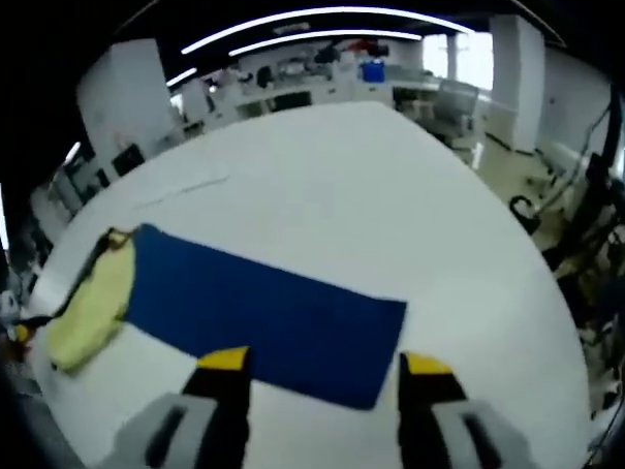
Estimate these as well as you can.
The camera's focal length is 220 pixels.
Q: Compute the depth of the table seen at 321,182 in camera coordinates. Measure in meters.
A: roughly 0.316 meters
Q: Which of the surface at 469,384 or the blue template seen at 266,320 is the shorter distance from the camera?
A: the surface at 469,384
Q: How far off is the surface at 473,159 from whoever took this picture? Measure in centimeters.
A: roughly 203.9 centimeters
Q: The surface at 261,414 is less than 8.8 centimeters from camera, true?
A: no
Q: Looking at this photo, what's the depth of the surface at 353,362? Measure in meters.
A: roughly 0.132 meters
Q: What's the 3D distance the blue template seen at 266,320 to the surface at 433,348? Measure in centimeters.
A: roughly 13.6 centimeters
